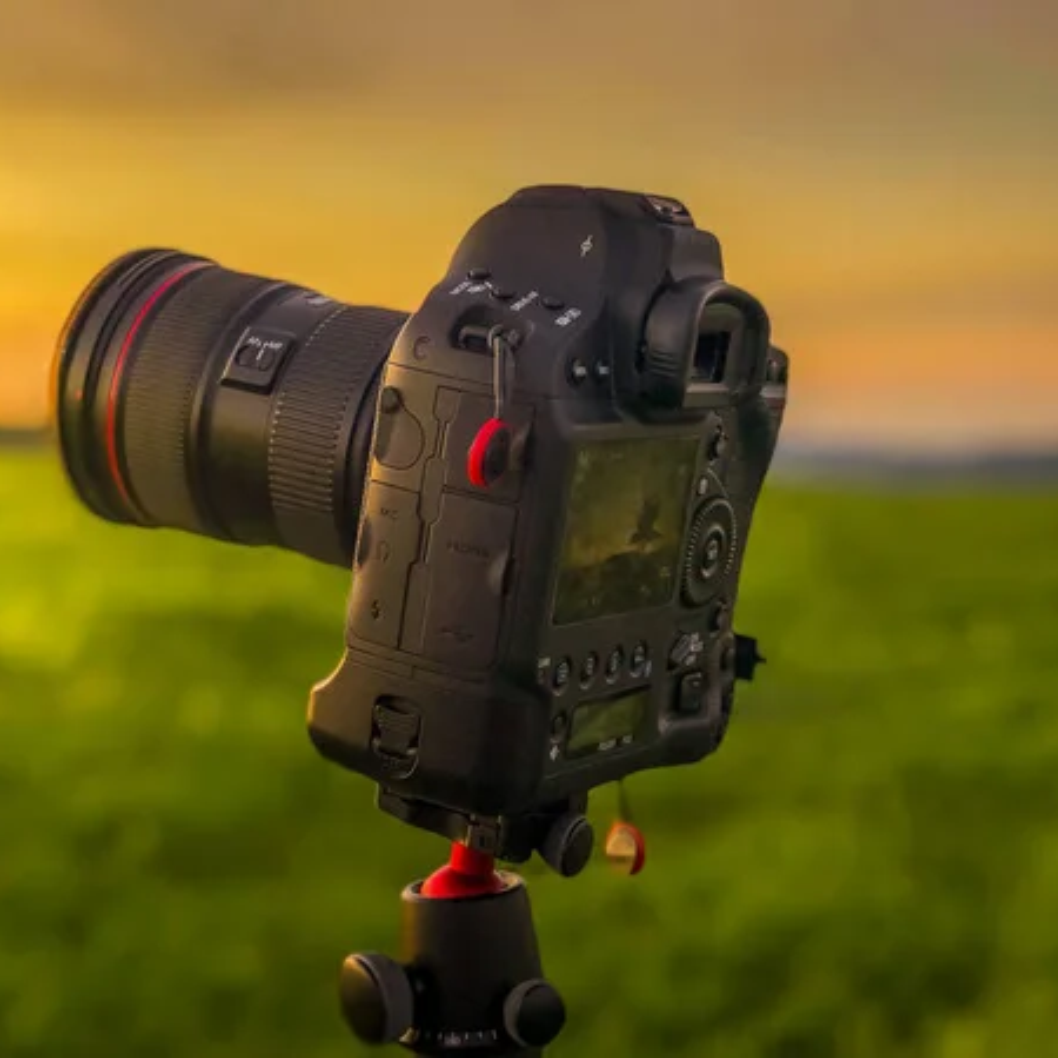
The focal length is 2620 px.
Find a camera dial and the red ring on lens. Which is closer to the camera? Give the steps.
Camera dial: at (708, 551), depth ~ 73.5 cm
Red ring on lens: at (121, 375), depth ~ 81.1 cm
Depths: 73.5 < 81.1
Answer: camera dial
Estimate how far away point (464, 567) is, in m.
0.69
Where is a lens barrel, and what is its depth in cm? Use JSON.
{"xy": [219, 400], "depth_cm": 79.0}
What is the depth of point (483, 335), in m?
0.69
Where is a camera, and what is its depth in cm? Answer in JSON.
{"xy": [466, 490], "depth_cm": 69.0}
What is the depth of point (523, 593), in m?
0.68
